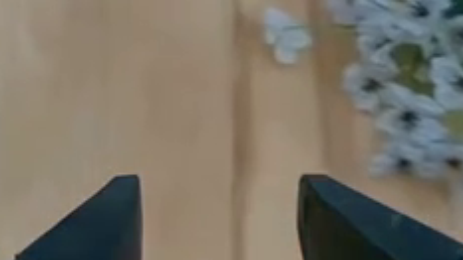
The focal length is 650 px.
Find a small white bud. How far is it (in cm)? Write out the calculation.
Pixel: (287, 36)
Edges: (263, 19), (302, 52)
Span in pixels = √((302 - 263)² + (52 - 19)²) = 51 px
True span ≈ 3.0 cm
Depth = focal length × true span / span in pixels = 650 × 3.0 / 51 = 38.2 cm
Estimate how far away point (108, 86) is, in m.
0.330
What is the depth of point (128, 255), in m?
0.086
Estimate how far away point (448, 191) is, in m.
0.342
